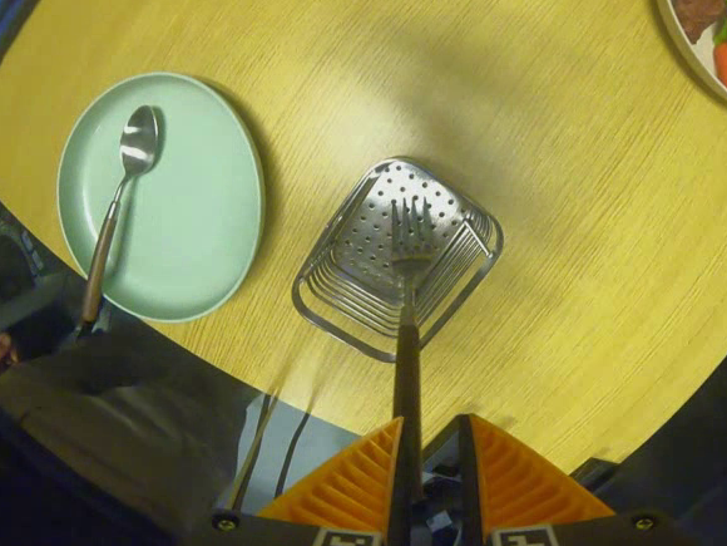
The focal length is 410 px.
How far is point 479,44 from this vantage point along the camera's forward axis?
0.235 meters

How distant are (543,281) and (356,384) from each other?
0.620 ft

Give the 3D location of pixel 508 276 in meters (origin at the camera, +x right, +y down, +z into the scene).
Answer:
(0.107, 0.004, 0.293)

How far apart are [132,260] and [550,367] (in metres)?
0.383

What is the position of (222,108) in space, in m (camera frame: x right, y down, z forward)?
(-0.109, -0.135, 0.269)

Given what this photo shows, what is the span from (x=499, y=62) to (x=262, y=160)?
19.0 cm

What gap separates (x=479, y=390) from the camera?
33.6 cm

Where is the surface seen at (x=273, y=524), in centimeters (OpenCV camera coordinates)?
(-2.4, 6.5, 7.6)

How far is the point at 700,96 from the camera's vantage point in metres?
0.208

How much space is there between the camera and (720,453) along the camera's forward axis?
32.4 cm

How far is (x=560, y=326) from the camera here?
30.0 cm

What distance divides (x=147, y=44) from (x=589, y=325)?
0.471 metres

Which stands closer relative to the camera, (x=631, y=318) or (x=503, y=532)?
(x=503, y=532)

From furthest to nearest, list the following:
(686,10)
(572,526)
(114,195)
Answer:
(114,195) > (686,10) > (572,526)

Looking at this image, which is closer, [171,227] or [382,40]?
[382,40]

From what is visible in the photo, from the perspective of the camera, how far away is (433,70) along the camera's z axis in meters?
0.249

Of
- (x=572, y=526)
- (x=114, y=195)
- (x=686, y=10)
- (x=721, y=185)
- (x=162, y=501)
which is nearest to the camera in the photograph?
(x=572, y=526)

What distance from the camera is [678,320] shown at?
27.7 centimetres

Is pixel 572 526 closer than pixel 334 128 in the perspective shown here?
Yes

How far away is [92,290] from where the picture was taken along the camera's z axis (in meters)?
0.294

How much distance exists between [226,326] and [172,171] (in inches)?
6.26

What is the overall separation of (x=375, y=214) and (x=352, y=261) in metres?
0.044

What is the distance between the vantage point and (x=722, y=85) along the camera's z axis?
182 mm
